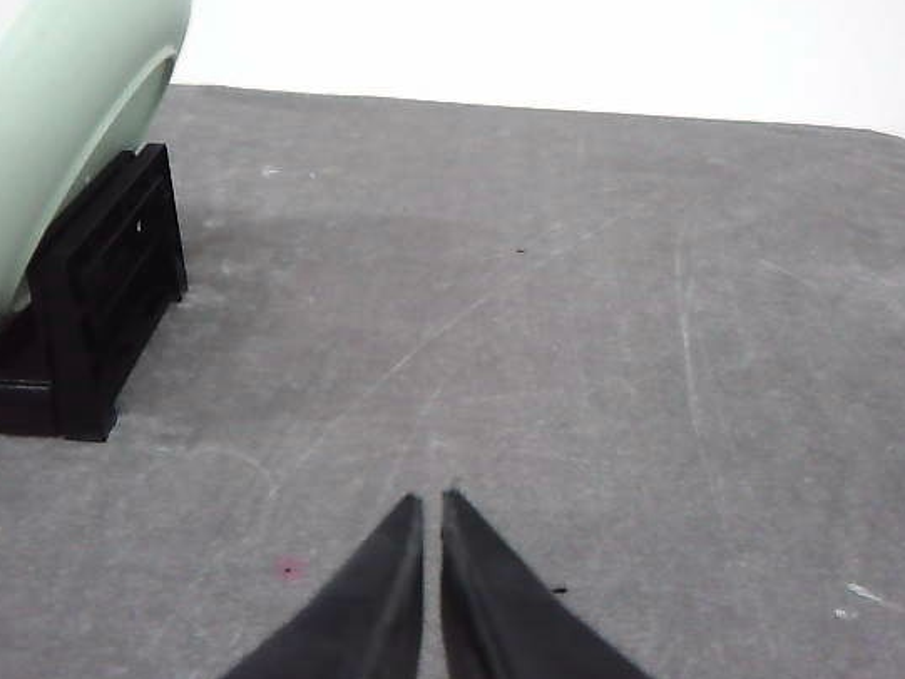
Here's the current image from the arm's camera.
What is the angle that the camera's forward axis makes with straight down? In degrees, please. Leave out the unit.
56
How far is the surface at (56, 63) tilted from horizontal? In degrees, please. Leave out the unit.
76
